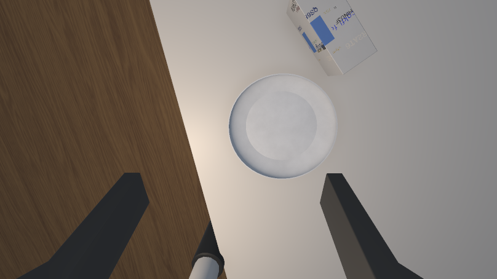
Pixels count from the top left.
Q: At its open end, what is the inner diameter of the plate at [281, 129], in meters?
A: ~0.23 metres
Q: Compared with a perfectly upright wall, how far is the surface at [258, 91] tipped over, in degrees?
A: ~65°
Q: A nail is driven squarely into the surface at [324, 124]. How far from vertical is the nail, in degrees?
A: ~26°
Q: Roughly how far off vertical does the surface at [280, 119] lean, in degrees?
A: ~90°
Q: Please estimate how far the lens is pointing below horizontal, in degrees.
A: ~73°
